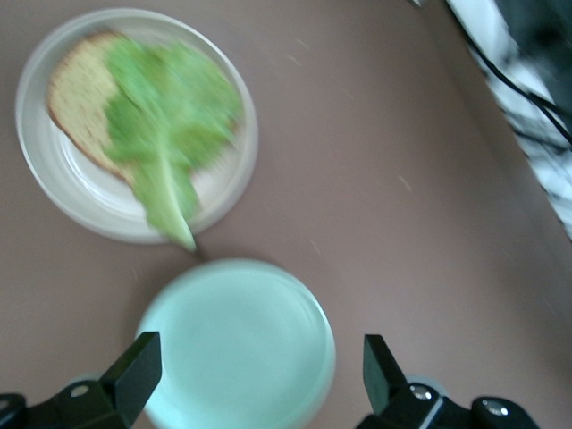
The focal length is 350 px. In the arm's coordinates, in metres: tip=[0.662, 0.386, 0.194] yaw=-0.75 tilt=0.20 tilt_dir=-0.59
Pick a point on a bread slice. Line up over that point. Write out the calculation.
Bread slice: at (82, 87)
Spot straight below the gripper: (239, 262)
Error right in the image ≈ -0.129 m
Error up in the image ≈ 0.160 m
Image right, in the arm's axes = (cos(yaw), sin(yaw)) = (cos(-0.75), sin(-0.75)) = (0.732, -0.682)
Image up, in the arm's axes = (-sin(yaw), cos(yaw)) = (0.682, 0.732)
Move = error right * image right + error up * image up = -0.129 * (0.732, -0.682) + 0.160 * (0.682, 0.732) = (0.015, 0.205) m
Target = tip + move = (0.662, 0.386) + (0.015, 0.205) = (0.677, 0.591) m
Length of the move = sqrt(0.015^2 + 0.205^2) = 0.206 m
Lined up before moving (within 0.02 m)? 0.206 >= 0.02, so no
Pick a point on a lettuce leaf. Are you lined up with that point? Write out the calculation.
Lettuce leaf: at (173, 111)
Spot straight below the gripper: (239, 262)
Error right in the image ≈ -0.052 m
Error up in the image ≈ 0.137 m
Image right, in the arm's axes = (cos(yaw), sin(yaw)) = (cos(-0.75), sin(-0.75)) = (0.732, -0.682)
Image up, in the arm's axes = (-sin(yaw), cos(yaw)) = (0.682, 0.732)
Move = error right * image right + error up * image up = -0.052 * (0.732, -0.682) + 0.137 * (0.682, 0.732) = (0.055, 0.136) m
Target = tip + move = (0.662, 0.386) + (0.055, 0.136) = (0.717, 0.522) m
Length of the move = sqrt(0.055^2 + 0.136^2) = 0.147 m
Lined up (within 0.02 m)? 0.147 >= 0.02, so no
